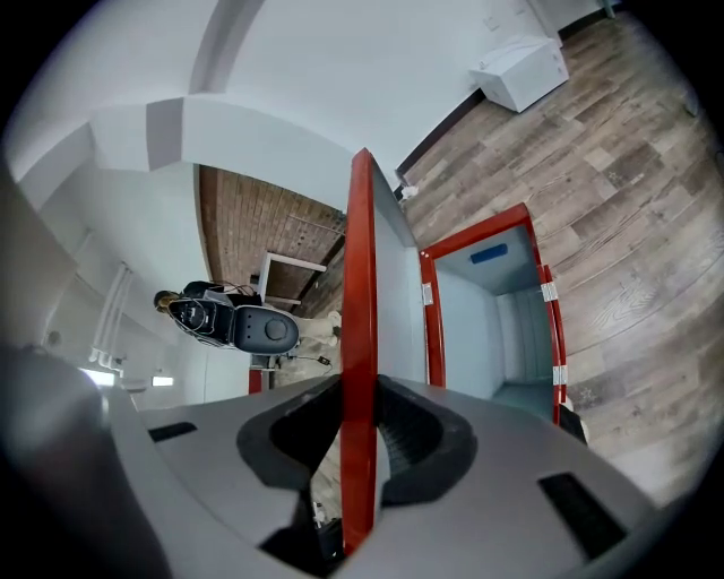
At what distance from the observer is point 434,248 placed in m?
0.268

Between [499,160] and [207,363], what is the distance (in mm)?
6423

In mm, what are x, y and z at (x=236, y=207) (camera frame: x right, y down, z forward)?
(-1071, -744, 1187)

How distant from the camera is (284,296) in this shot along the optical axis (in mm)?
2610

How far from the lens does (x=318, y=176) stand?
0.940m

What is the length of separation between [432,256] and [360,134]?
1115mm

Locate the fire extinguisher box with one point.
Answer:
(551, 329)

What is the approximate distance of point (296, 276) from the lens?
2178 millimetres

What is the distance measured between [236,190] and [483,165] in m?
1.663

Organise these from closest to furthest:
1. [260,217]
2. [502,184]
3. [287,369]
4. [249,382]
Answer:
1. [502,184]
2. [260,217]
3. [287,369]
4. [249,382]

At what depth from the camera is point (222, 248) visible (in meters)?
1.548

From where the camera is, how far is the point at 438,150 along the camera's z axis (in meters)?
0.880

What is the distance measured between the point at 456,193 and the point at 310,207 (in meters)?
1.126

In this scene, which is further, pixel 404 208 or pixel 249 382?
pixel 249 382

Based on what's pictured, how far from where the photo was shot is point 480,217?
2.155ft

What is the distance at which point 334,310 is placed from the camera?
171.9 centimetres

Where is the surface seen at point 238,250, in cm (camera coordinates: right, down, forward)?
(-136.7, -48.4, 162.4)

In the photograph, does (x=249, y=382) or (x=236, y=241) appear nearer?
(x=236, y=241)
